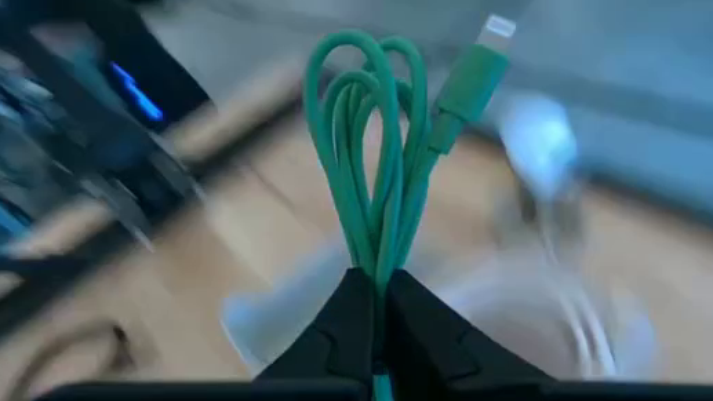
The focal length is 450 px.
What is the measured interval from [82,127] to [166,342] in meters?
0.294

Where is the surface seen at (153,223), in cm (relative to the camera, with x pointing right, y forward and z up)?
(-30.7, 66.4, -3.6)

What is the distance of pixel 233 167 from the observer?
2.392ft

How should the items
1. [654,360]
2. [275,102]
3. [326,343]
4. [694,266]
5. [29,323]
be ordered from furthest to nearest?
[275,102], [29,323], [694,266], [654,360], [326,343]

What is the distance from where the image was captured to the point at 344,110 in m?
0.114

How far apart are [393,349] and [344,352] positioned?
0.084 ft

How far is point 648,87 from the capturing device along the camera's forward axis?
5.872ft

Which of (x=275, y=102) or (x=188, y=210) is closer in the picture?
(x=188, y=210)

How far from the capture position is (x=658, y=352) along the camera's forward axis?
1.294 ft

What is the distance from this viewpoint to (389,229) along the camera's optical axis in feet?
0.338

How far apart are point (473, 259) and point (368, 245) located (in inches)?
16.53

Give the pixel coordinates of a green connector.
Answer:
[475, 68]

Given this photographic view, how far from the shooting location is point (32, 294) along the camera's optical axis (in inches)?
23.99

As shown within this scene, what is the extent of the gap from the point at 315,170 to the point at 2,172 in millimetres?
1893

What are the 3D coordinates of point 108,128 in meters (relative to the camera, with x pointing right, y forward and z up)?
(-0.326, 0.575, 0.094)

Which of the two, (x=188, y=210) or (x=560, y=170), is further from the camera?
(x=188, y=210)

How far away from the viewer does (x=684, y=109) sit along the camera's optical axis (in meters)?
1.694

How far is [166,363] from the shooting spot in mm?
498
